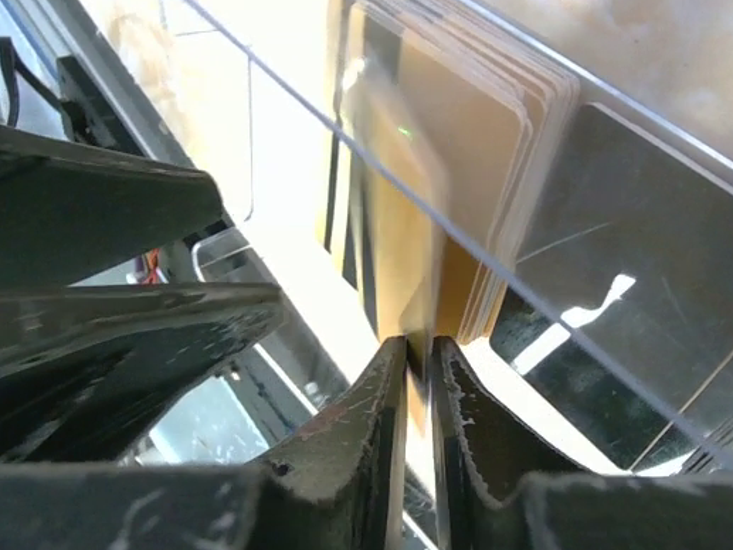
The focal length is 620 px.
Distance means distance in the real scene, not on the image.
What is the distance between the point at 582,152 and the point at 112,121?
0.340m

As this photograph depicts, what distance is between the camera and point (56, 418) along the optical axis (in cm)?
11.0

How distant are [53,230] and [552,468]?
11.1 centimetres

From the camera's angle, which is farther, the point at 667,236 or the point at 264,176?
the point at 264,176

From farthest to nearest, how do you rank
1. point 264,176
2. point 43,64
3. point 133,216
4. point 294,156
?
1. point 43,64
2. point 264,176
3. point 294,156
4. point 133,216

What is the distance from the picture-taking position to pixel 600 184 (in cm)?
13.7

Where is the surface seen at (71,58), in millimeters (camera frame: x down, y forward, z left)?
(-140, 415, 189)

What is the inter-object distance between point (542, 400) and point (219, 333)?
0.344ft

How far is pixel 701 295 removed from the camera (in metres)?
0.128

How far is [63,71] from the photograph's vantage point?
41.8 centimetres

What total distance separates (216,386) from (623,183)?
39.6cm

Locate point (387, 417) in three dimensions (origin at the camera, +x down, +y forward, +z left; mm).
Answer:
(22, 96, -4)

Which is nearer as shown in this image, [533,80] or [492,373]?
[533,80]

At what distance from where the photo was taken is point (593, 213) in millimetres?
140

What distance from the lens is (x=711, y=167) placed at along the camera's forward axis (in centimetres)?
11.5

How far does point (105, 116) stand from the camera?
39.9 cm

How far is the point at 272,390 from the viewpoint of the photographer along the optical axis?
1.249 ft

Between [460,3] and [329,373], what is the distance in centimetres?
20.8

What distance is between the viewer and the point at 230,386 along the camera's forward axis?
1.426 feet

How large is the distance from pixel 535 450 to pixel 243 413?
0.391m

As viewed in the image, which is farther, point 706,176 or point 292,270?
point 292,270

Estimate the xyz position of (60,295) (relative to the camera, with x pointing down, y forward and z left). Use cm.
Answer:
(0.3, 10.2, 4.7)

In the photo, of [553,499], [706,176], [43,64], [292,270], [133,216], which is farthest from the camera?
[43,64]
